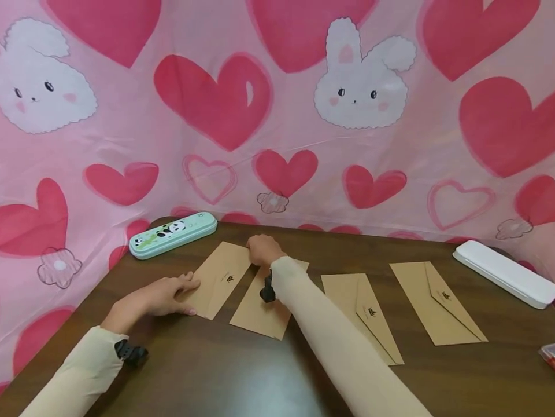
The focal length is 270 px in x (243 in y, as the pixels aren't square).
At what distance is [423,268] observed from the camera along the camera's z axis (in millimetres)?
651

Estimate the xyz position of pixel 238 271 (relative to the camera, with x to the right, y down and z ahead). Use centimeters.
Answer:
(-9.3, 16.7, 64.1)

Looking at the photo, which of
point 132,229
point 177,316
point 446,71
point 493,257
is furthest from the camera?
point 132,229

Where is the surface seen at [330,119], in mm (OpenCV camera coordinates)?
(114, -209, 564)

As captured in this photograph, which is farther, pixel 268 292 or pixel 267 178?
pixel 267 178

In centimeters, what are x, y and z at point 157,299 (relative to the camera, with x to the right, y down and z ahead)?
(-20.7, 17.4, 47.2)

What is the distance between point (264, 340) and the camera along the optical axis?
1.653 feet

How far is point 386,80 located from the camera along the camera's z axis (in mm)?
492

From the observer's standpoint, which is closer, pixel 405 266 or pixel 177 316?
pixel 177 316

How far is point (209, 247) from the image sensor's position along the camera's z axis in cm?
71.5

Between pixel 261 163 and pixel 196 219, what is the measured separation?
25.9cm

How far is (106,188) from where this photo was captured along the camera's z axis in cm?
63.1

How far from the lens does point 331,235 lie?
0.757 metres

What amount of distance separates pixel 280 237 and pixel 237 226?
5.63 inches

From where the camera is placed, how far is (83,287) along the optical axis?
1.827ft

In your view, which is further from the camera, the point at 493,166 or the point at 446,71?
the point at 493,166

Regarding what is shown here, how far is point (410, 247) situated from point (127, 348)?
674mm

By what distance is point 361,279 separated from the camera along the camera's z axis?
620mm

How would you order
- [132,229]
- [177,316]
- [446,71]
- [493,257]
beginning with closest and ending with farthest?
[446,71] < [177,316] < [493,257] < [132,229]

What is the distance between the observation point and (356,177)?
0.634 metres

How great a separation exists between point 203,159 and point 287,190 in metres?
0.227

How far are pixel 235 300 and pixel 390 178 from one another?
46.8 centimetres

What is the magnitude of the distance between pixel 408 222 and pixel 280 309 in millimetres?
421
